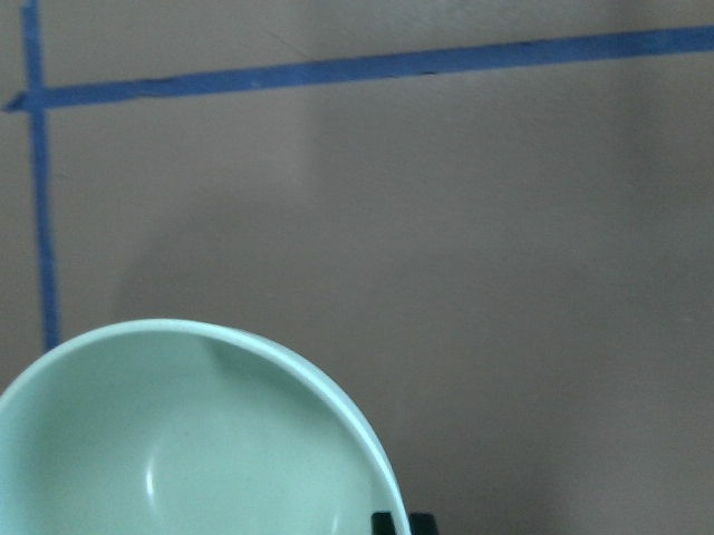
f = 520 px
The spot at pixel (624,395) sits 21.4 cm from the camera.
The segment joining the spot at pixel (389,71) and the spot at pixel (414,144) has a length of 3.3 cm.
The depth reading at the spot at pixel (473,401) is 22.4 cm.
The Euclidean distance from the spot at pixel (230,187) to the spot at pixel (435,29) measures 11.4 cm.
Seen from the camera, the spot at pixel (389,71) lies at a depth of 22.3 cm.
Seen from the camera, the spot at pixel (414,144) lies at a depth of 22.3 cm.
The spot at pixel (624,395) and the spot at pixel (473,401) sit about 6.1 cm from each other.
